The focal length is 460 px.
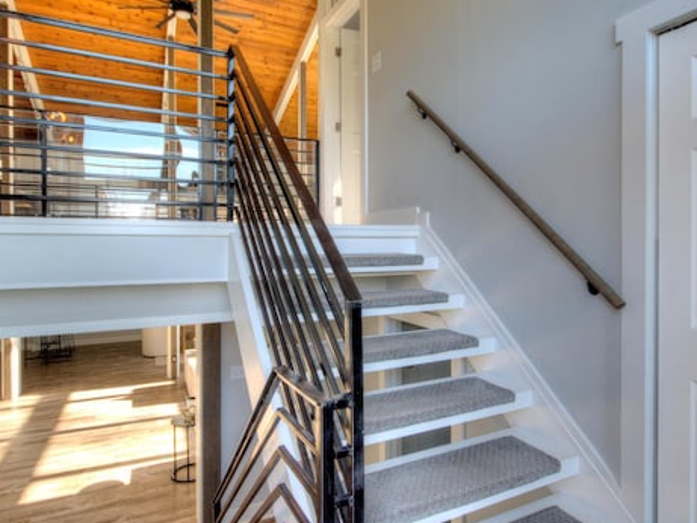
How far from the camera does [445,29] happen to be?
9.38ft

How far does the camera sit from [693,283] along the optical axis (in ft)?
5.16

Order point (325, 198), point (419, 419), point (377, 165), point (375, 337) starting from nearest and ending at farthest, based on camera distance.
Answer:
point (419, 419), point (375, 337), point (377, 165), point (325, 198)

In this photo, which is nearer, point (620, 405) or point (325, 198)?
point (620, 405)

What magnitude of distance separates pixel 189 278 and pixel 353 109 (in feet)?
9.95

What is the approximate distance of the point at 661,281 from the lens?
1.67 metres

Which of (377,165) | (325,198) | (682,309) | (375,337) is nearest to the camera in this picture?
(682,309)

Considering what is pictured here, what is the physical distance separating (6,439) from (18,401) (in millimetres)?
1493

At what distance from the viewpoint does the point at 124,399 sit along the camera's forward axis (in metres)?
7.44

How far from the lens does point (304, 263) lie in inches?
61.3

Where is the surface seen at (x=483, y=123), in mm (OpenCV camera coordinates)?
(752, -772, 2530)

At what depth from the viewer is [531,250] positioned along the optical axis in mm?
2205

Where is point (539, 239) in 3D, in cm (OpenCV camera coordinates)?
(91, -11, 217)

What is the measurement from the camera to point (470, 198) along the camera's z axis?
264 cm

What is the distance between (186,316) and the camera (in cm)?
257

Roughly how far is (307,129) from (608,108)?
6.65 metres

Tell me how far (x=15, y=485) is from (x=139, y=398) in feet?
8.41

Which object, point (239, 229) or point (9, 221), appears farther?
point (239, 229)

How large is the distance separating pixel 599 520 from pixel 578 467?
20 centimetres

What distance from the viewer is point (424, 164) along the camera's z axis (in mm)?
3132

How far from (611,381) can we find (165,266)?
207 cm

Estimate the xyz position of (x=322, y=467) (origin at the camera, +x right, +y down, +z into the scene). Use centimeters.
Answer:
(-6, 54, 123)

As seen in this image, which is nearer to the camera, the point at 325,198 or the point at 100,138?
the point at 100,138
